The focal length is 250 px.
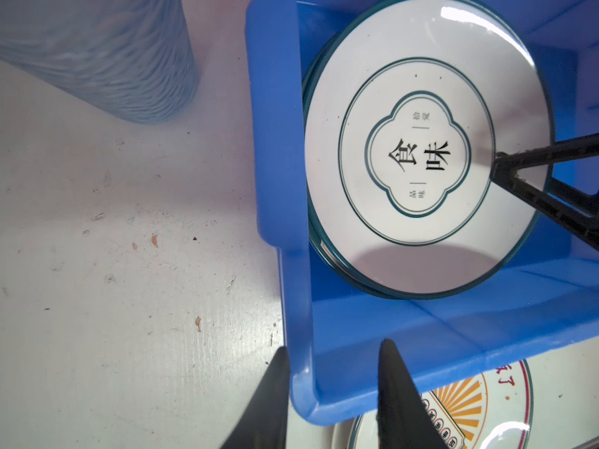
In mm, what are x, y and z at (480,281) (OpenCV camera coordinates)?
(143, 42, 189)

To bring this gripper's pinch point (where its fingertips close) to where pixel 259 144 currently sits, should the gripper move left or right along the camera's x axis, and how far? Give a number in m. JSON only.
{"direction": "left", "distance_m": 0.022}

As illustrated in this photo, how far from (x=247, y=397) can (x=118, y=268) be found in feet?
0.428

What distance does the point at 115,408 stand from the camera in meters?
0.185

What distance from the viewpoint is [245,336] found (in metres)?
0.200

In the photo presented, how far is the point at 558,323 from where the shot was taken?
5.89 inches

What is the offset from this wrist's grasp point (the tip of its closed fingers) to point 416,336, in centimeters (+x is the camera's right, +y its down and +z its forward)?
(6.5, 1.4, 5.4)

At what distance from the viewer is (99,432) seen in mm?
184

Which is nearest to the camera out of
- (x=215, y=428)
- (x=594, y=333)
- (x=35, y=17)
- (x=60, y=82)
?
(x=35, y=17)

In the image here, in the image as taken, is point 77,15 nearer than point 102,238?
Yes

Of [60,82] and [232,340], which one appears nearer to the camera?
[60,82]

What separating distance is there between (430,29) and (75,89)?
8.10 inches

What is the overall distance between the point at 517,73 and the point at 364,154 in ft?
0.434

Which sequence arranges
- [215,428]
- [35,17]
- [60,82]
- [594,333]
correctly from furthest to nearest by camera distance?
[215,428]
[594,333]
[60,82]
[35,17]

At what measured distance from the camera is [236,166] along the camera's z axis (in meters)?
0.188

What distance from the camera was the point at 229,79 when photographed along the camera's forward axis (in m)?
0.182

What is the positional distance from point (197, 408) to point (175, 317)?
6.8cm

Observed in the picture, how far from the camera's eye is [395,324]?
0.162 meters

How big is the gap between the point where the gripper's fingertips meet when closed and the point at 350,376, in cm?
4.1

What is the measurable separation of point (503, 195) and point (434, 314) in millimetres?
112

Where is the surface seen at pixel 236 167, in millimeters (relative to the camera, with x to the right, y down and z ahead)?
(-45, -39, 188)

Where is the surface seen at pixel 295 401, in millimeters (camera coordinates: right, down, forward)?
(-1, 71, 109)

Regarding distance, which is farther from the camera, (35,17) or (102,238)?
(102,238)

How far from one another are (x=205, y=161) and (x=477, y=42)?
21.3cm

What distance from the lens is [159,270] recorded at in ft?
0.602

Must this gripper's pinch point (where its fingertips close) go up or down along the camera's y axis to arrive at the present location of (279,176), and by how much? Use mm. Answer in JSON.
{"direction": "up", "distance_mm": 68}

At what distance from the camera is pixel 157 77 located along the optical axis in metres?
0.120
